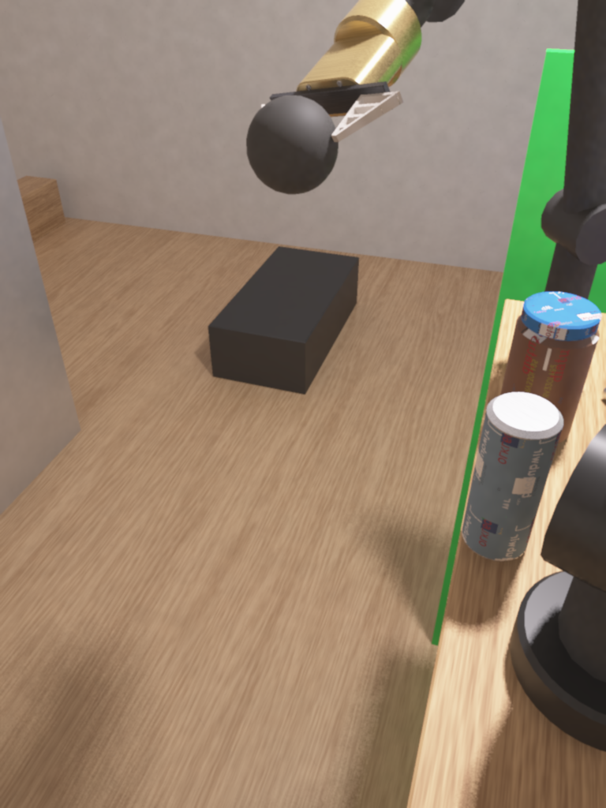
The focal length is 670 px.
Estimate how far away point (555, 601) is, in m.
0.464
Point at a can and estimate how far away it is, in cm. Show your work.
Position in the image: (510, 474)
Endpoints: (475, 466), (545, 486)
Apparent span = sqrt((545 - 475)^2 + (486 - 466)^2) = 73 px
True span ≈ 5.1 cm
Distance = focal length * true span / apparent span = 670 * 5.1 / 73 = 46.8 cm
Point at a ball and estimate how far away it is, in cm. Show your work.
Position in the image: (291, 144)
Endpoints: (246, 145), (338, 145)
Apparent span = 338 - 246 = 92 px
True span ≈ 7.1 cm
Distance = focal length * true span / apparent span = 670 * 7.1 / 92 = 51.7 cm
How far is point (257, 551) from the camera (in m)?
1.736
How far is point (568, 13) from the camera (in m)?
2.423
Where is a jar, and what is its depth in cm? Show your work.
Position in the image: (553, 351)
Endpoints: (510, 351), (587, 375)
Apparent span = sqrt((587 - 510)^2 + (375 - 351)^2) = 81 px
True span ≈ 7.0 cm
Distance = focal length * true span / apparent span = 670 * 7.0 / 81 = 57.9 cm
